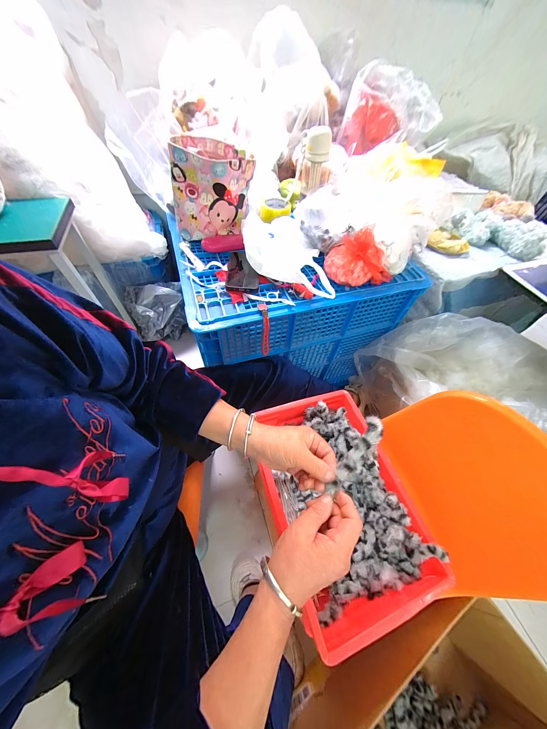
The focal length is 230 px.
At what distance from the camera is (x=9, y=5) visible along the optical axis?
22.23 inches

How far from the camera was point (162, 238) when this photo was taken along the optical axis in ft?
2.919

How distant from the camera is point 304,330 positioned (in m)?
0.630

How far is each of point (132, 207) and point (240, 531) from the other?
1169mm

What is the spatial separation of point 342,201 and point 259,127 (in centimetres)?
48.3

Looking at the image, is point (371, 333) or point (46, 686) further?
point (371, 333)

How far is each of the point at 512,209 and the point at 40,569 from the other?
1.378 meters

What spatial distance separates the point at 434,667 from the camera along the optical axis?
1.833 ft

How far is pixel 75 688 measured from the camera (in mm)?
287

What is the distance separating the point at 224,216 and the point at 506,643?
3.675 ft

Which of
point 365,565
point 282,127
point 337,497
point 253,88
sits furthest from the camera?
point 282,127

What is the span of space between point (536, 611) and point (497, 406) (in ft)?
2.570

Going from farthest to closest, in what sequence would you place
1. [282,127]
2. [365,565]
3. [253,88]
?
[282,127], [253,88], [365,565]

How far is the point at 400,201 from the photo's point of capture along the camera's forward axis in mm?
564

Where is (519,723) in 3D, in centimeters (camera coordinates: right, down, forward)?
(49.0, 71.6, 46.1)

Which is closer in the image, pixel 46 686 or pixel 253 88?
pixel 46 686

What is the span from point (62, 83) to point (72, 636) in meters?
1.259

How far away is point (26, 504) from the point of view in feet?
0.573

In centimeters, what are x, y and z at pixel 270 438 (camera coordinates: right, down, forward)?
(-0.5, 10.4, 32.3)

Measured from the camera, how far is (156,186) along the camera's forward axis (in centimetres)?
72.3

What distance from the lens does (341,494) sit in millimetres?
294

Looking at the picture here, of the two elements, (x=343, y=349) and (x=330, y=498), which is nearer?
(x=330, y=498)

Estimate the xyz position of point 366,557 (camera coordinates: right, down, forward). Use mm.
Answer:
(158, 330, 395)
